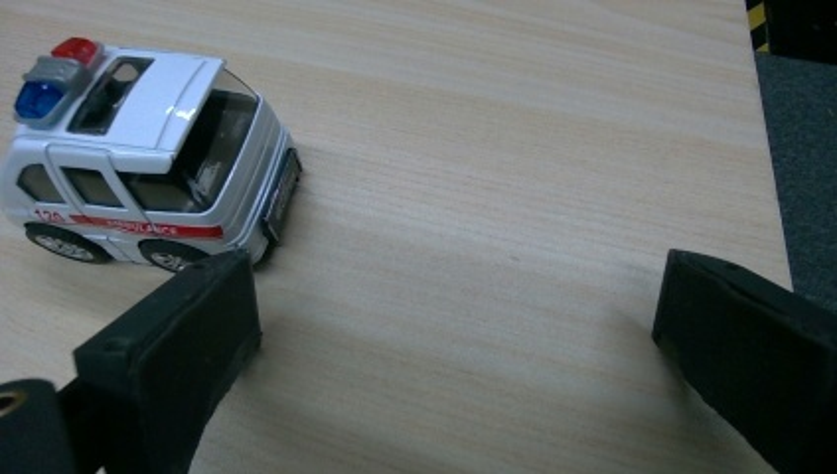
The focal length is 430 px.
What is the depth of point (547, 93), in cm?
13.5
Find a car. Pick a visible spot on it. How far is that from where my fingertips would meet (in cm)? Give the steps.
Where the fingertips would meet: pixel (451, 262), depth ≈ 11.2 cm
Car: pixel (139, 186), depth ≈ 8.0 cm
Forward = object depth - fingertip depth = 8.0 - 11.2 = -3.2 cm
Right of the fingertips ≈ -6.1 cm
Down from the fingertips ≈ -1.6 cm
Straight-line distance = sqrt(forward^2 + right^2 + down^2) = sqrt((-3.2)^2 + (-6.1)^2 + (-1.6)^2) = 7.1 cm
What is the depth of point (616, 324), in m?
0.099
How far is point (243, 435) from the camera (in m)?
0.088
